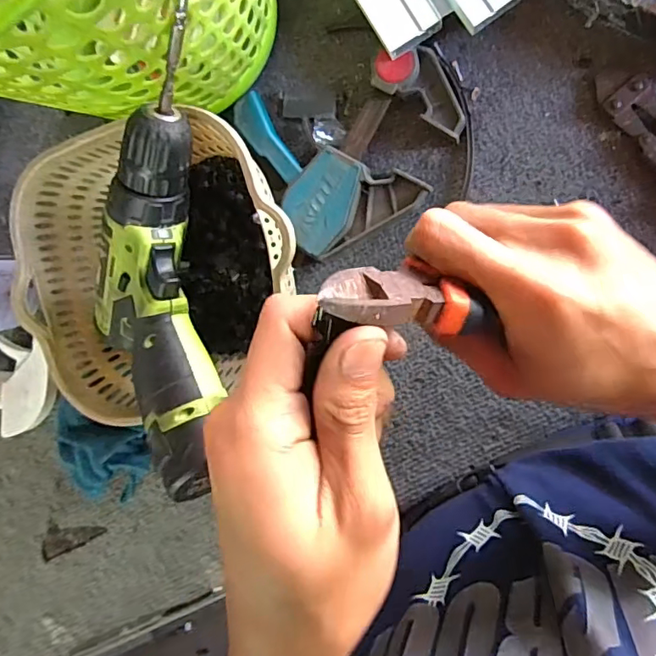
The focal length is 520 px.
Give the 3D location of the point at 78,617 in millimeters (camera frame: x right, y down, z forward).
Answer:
(-209, 240, 543)

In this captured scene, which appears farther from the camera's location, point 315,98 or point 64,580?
point 64,580

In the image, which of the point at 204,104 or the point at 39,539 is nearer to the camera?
the point at 204,104

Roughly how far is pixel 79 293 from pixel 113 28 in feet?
0.764

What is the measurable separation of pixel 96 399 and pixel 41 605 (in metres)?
0.252

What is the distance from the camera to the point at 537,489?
31.9 cm

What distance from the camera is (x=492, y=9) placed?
0.324 meters

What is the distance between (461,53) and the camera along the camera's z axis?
0.366 meters

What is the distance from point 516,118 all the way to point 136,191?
274mm

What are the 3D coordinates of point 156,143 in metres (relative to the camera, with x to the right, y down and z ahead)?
(-0.097, -0.109, 0.300)

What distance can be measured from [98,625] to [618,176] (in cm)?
57.3

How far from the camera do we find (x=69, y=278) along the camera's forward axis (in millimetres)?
424

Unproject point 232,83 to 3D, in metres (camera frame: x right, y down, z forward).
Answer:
(-0.071, -0.188, 0.379)

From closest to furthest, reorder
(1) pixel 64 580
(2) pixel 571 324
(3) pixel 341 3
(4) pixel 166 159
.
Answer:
(2) pixel 571 324 → (4) pixel 166 159 → (3) pixel 341 3 → (1) pixel 64 580

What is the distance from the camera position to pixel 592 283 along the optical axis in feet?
0.551

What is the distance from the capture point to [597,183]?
35.3 centimetres

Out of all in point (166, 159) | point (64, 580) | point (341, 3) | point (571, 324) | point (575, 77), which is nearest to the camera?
point (571, 324)

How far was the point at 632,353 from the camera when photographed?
17.9 centimetres

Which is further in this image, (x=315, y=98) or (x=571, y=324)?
(x=315, y=98)

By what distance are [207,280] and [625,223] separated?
325mm

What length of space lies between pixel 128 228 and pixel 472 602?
286 mm

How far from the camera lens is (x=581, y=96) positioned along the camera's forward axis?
34.5 centimetres

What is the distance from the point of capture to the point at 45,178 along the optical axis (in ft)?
1.259
